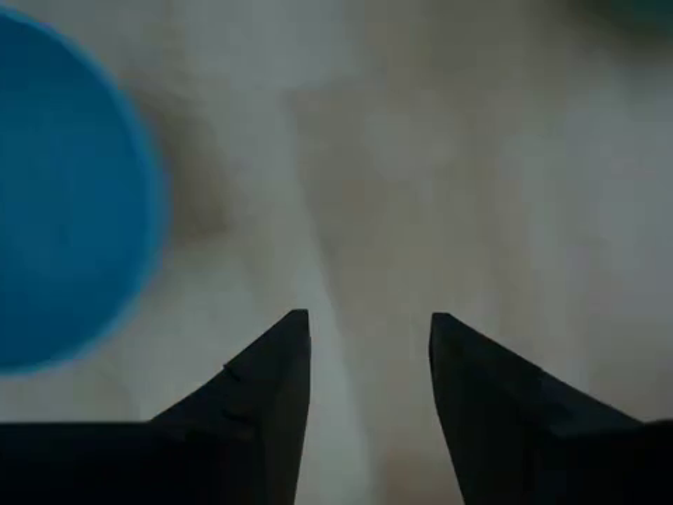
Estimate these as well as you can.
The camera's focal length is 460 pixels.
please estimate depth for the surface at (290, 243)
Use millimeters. Estimated at 254 millimeters.
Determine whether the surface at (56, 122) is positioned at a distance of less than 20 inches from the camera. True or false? true
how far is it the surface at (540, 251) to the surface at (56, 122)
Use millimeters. roughly 265 millimeters
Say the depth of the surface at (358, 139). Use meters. The camera is 0.246 meters from the surface at (358, 139).
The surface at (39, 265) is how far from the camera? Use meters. 0.238 meters.
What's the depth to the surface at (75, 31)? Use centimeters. Roughly 24.1 centimeters from the viewpoint.
